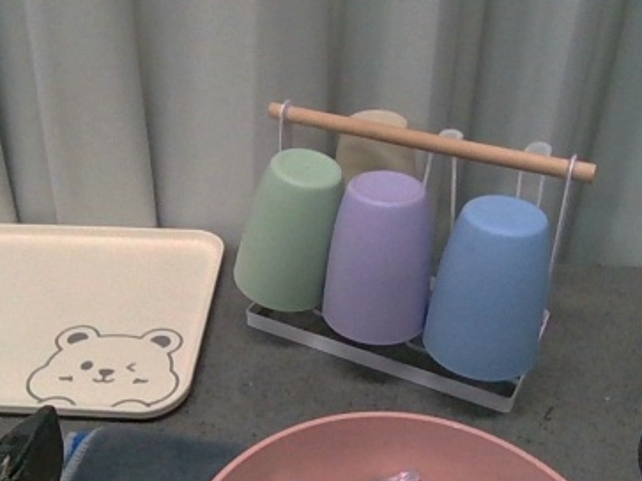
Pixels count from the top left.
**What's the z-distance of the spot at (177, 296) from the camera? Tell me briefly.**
It's about 25.1 inches away.

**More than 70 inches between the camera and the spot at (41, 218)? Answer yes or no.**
no

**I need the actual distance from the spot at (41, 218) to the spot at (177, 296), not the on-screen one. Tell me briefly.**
Roughly 8.1 inches.

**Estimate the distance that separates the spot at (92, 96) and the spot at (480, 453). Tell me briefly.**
Just about 18.4 inches.

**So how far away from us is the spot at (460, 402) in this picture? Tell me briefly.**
Maybe 21.0 inches.

